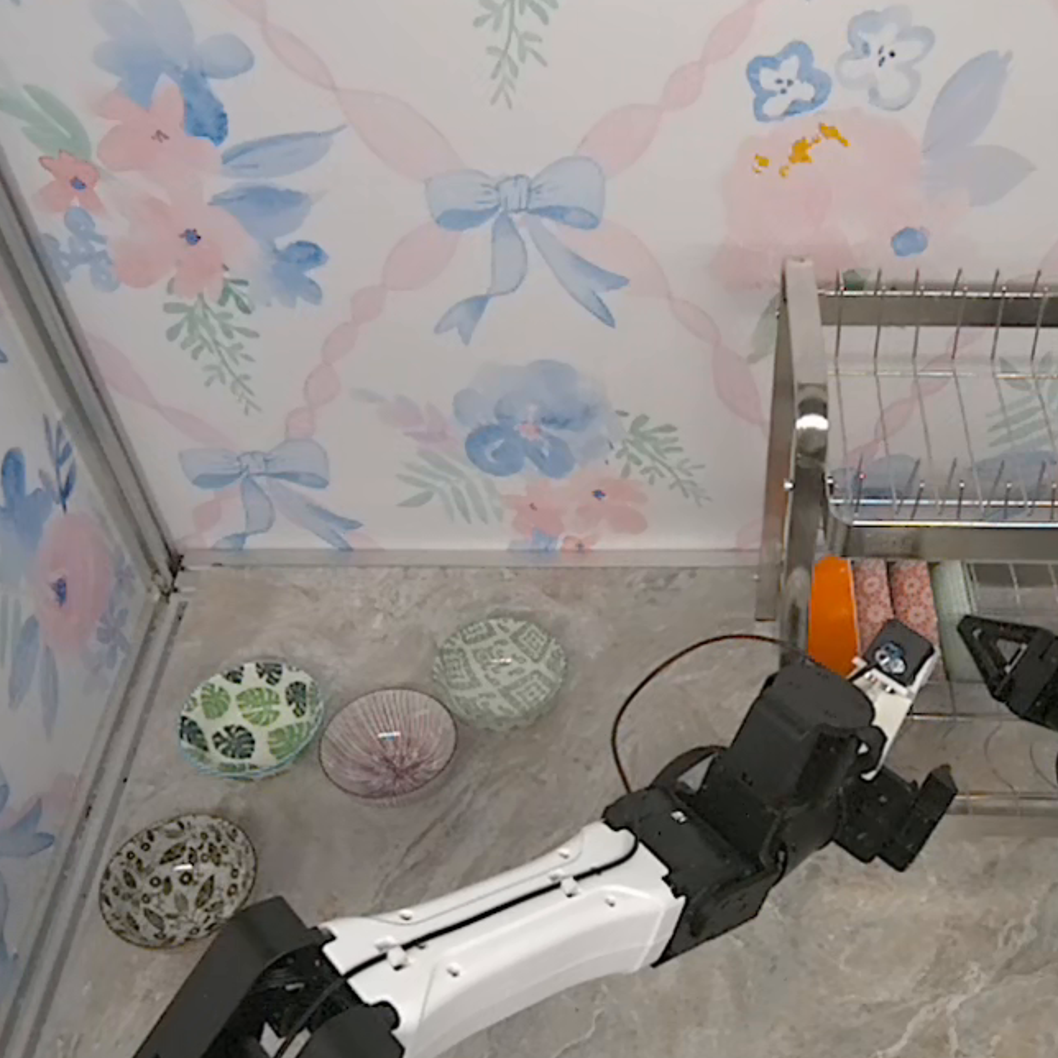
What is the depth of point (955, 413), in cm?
114.3
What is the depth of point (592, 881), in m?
0.580
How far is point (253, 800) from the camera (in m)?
1.051
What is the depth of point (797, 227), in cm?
100.4
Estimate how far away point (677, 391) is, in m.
1.119
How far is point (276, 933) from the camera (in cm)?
49.1
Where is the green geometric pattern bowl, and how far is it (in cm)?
(490, 671), 111.8 cm
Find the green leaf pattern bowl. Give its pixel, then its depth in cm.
(247, 718), 108.4 cm
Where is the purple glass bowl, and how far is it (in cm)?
(386, 741), 106.6 cm
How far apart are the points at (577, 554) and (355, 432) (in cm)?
25.2
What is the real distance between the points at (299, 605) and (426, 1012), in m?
0.785
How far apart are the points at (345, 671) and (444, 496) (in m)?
0.203
